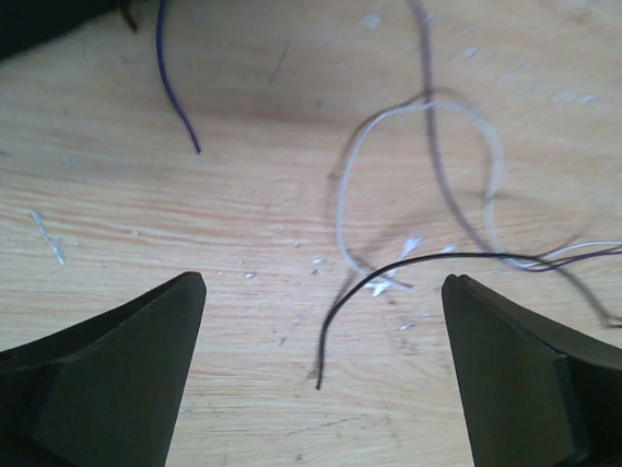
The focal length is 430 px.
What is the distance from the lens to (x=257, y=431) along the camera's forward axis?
9.73 inches

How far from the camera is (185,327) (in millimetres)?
133

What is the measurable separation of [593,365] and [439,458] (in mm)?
271

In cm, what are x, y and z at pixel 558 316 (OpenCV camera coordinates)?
(16.5, 5.5, 27.9)

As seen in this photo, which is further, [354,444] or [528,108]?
[354,444]

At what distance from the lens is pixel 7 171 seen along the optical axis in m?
0.172

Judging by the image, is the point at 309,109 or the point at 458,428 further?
the point at 458,428

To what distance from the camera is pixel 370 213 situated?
8.63 inches

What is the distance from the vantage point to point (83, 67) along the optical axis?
0.549ft

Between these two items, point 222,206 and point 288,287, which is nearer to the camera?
point 222,206

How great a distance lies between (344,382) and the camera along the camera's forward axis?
25.1 cm

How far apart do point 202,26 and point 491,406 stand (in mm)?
169

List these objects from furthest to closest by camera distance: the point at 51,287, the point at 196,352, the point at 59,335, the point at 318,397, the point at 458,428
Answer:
1. the point at 458,428
2. the point at 318,397
3. the point at 196,352
4. the point at 51,287
5. the point at 59,335

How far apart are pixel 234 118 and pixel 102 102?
53 millimetres

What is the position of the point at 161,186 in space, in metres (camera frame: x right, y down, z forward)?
(-0.066, -0.021, 0.189)

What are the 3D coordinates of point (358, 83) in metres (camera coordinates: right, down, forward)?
(0.022, -0.069, 0.196)

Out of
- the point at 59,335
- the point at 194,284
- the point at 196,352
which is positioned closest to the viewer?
the point at 59,335

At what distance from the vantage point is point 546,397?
78mm

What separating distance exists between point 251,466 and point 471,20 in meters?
0.271

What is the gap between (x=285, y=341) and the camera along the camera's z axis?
232mm

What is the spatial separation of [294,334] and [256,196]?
80 millimetres

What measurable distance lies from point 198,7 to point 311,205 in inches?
3.81

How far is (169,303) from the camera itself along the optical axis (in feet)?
0.393
